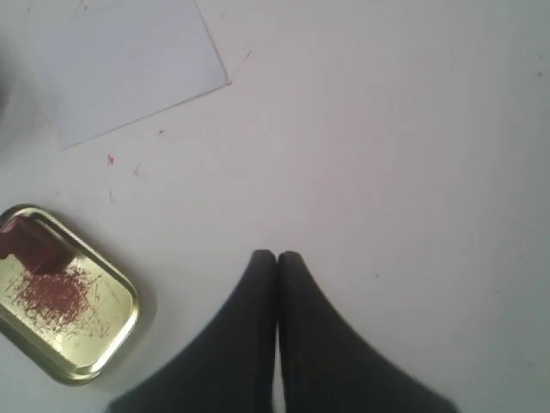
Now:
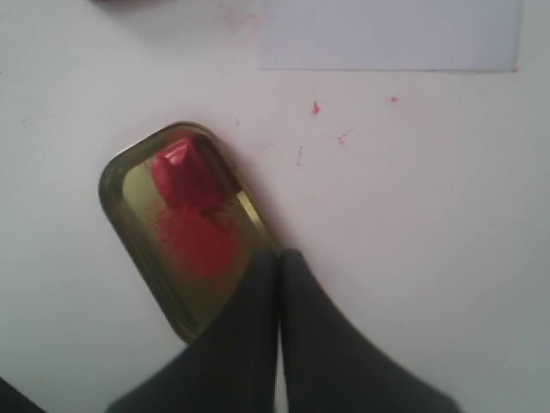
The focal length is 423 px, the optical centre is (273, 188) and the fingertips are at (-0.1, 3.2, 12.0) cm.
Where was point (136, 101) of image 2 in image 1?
out of view
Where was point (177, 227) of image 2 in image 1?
[34, 292]
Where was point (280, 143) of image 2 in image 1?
[93, 194]
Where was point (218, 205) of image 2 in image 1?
[62, 260]
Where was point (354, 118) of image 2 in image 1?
[140, 154]
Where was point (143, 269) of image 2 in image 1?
[18, 341]
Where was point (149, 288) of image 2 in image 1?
[27, 355]
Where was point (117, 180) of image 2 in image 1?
out of view
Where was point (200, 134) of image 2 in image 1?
[31, 212]
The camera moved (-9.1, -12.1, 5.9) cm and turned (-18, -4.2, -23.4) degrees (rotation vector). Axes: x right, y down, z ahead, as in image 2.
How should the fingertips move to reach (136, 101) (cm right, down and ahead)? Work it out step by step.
Same point in image 1: out of view, so can't triangulate
Depth ≈ 27.1 cm
Right of the camera = (x - centre x) * depth / focal length = (136 - 273) * 27.1 / 423 = -8.8 cm
Down from the camera = (y - centre y) * depth / focal length = (101 - 188) * 27.1 / 423 = -5.6 cm
Offset = (right, down, depth) - fingertips = (-8.8, -5.6, 27.1) - (-0.1, 3.2, 12.0) = (-8.7, -8.8, 15.1) cm
Between the fingers? no
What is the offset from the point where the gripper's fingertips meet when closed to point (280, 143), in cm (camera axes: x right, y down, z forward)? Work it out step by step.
Same point in image 1: (93, 194)
Lens distortion: small
Without the rotation = (93, 194) rotated by (18, 4.2, 23.4) degrees = (157, -8)
Shift in y = -8 - 143 = -151 px
Pixels from centre = -8 - 188 = -196 px
Depth = (focal length * move down - pixels from centre * move ahead) / shift = (423 * (-12.1) - (-196) * 5.9) / (-151) = (-5118.3 - (-1156.4)) / (-151) = -3961.9 / (-151) = 26.2 cm
Right of the camera = (x - centre x) * depth / focal length = (280 - 273) * 26.2 / 423 = 0.4 cm
Down from the camera = (y - centre y) * depth / focal length = (143 - 188) * 26.2 / 423 = -2.8 cm
Offset = (right, down, depth) - fingertips = (0.4, -2.8, 26.2) - (-0.1, 3.2, 12.0) = (0.5, -6.0, 14.2) cm
Between the fingers? no
